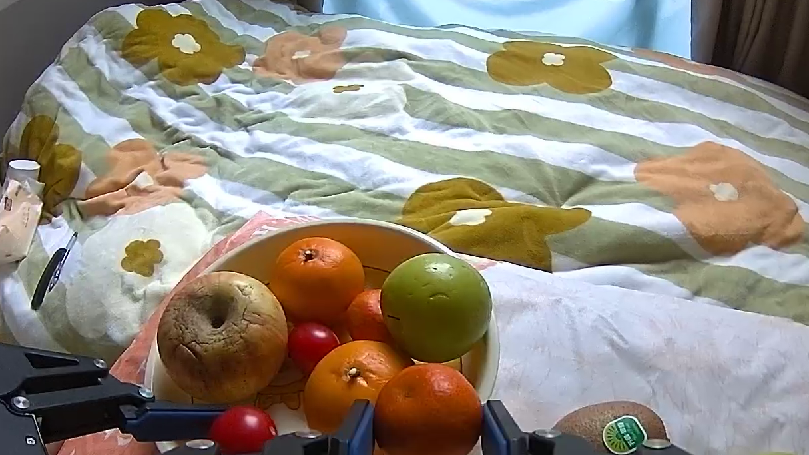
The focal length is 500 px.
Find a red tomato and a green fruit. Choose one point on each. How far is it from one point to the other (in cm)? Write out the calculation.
Red tomato: at (311, 340), depth ≈ 26.2 cm
Green fruit: at (434, 298), depth ≈ 23.0 cm
Offset in the image plane ≈ 6.9 cm
Depth offset = 26.2 - 23.0 = 3.2 cm
Total distance = sqrt(offset in the image plane^2 + depth offset^2) = sqrt(6.9^2 + 3.2^2) = 7.6 cm
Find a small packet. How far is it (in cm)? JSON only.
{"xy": [19, 208], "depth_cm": 67.6}
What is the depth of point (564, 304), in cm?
30.9
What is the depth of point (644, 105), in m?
0.82
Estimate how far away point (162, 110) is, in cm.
89.3
